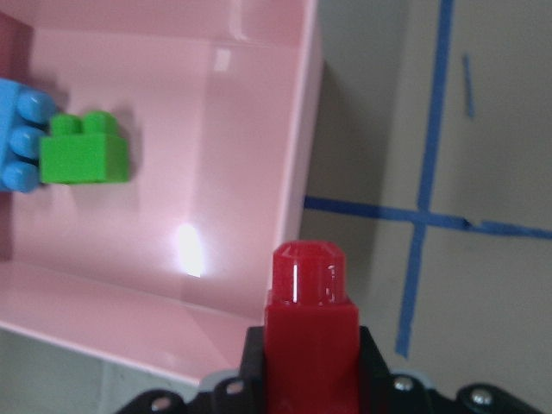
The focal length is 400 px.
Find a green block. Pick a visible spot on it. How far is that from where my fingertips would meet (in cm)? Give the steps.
Where the fingertips would meet: at (307, 351), depth ≈ 16.0 cm
Green block: at (85, 156), depth ≈ 32.6 cm
Ahead = object depth - fingertip depth = 32.6 - 16.0 = 16.6 cm
Right of the fingertips ≈ -16.8 cm
Down from the fingertips ≈ -9.9 cm
Distance = sqrt(ahead^2 + right^2 + down^2) = sqrt(16.6^2 + (-16.8)^2 + (-9.9)^2) = 25.6 cm
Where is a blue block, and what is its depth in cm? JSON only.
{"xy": [18, 136], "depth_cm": 34.8}
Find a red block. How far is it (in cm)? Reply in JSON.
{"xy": [308, 331], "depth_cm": 13.4}
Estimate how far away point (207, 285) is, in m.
0.339
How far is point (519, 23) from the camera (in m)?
0.288
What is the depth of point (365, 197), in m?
0.312
